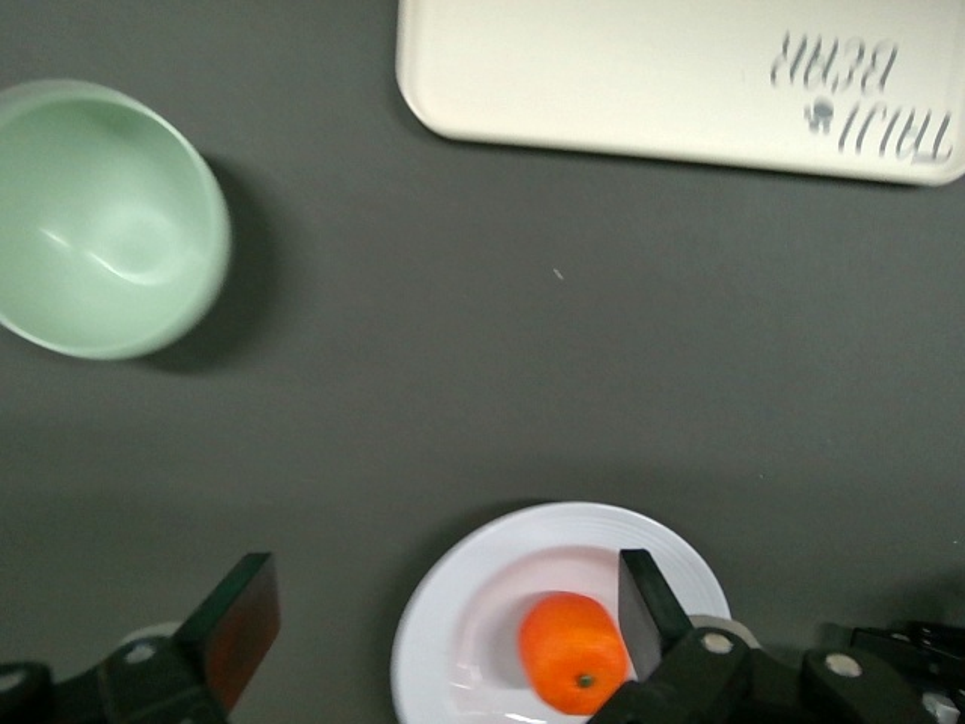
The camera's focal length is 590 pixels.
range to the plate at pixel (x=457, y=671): 38.2 centimeters
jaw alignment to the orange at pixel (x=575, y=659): 6.2 centimeters to the right, 12.4 centimeters down
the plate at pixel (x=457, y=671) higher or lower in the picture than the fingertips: lower
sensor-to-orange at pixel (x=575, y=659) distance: 34.2 centimeters
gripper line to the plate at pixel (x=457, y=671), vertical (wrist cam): 15.5 centimeters down
